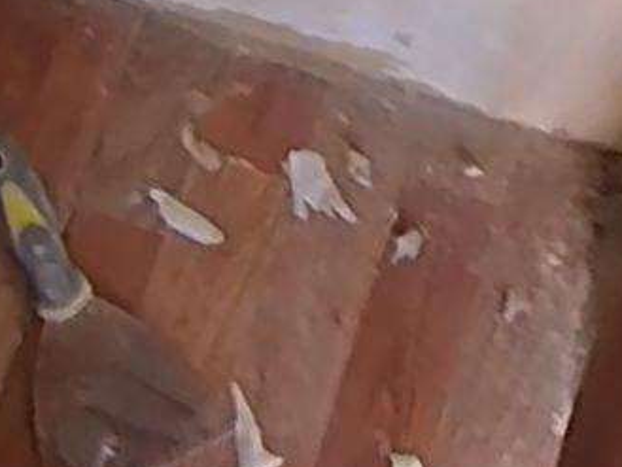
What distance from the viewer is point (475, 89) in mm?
720

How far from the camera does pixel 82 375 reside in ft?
2.172

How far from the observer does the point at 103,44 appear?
0.712 meters

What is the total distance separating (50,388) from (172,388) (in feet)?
0.218

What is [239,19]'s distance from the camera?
0.694 metres

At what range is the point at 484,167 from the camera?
0.730m

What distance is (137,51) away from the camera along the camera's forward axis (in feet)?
2.347

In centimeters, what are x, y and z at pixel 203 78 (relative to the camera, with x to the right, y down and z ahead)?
(-6.2, -9.0, 71.1)

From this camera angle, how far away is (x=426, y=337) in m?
0.690

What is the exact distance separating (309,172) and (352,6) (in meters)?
0.104

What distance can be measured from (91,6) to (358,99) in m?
0.167

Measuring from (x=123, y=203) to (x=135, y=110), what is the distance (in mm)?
56

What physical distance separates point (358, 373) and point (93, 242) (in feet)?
0.534

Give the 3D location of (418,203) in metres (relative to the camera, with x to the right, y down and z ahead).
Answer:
(0.061, -0.017, 0.714)

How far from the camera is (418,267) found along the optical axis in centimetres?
69.3

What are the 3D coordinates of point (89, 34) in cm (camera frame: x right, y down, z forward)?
(-12.9, -11.6, 71.0)

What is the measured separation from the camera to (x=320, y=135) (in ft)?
2.322

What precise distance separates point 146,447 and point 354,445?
4.40 inches
